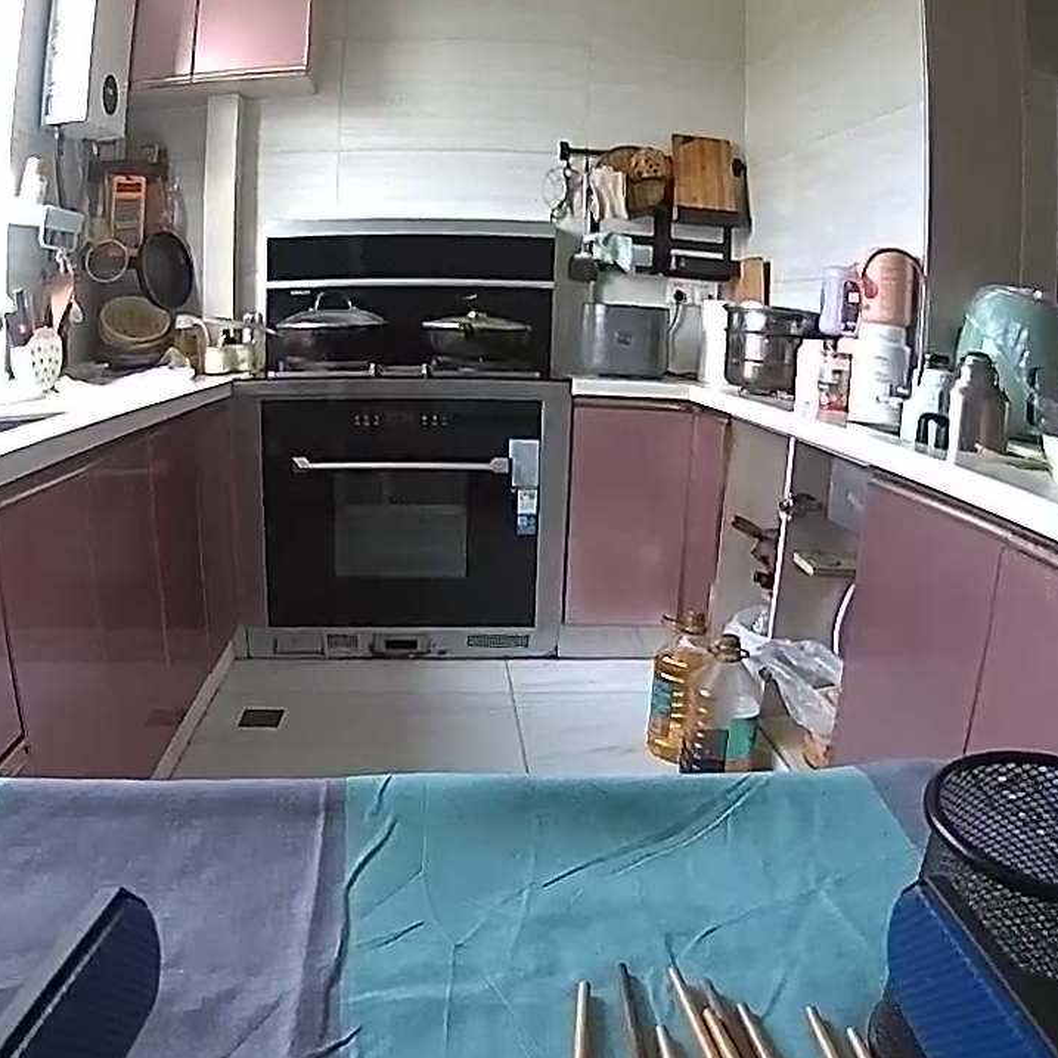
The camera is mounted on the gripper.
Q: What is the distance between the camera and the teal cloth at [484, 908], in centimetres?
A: Somewhere near 35.3cm.
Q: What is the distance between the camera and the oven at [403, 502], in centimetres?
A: Somewhere near 246.2cm.
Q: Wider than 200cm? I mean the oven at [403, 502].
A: nope
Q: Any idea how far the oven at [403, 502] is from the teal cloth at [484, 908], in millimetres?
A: Around 2183mm.
